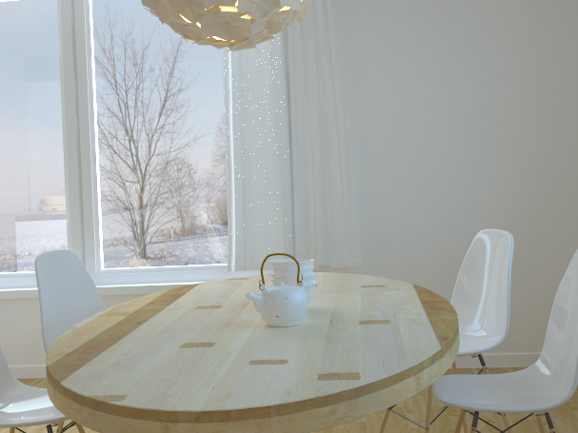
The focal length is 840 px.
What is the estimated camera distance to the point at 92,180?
5.20 m

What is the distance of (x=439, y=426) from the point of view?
154 inches

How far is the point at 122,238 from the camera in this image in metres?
5.22

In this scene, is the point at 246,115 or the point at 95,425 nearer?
the point at 95,425

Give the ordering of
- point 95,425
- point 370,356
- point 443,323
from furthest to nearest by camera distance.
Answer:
point 443,323 > point 370,356 > point 95,425

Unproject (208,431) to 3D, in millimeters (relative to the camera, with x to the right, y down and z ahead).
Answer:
(-156, 410, 1651)

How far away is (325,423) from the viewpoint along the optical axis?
1.73 metres

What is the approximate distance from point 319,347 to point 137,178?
3233mm

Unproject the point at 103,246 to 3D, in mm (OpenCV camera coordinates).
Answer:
(-1155, 183, 5234)

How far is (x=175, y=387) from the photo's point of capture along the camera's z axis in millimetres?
1832

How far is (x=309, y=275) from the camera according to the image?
2768 mm

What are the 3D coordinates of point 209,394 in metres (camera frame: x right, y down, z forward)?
(-0.17, 0.36, 1.77)

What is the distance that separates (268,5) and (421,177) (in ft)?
8.53

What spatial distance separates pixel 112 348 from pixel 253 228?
269 centimetres

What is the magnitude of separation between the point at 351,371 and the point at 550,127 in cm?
338

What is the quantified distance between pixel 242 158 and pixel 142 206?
72 centimetres

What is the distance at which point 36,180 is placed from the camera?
5.25 meters

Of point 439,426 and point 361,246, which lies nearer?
point 439,426

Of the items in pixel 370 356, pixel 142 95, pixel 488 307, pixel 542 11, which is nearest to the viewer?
pixel 370 356

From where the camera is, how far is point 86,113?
516cm

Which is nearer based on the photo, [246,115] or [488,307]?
[488,307]

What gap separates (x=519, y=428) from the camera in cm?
384

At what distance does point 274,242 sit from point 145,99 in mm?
1214
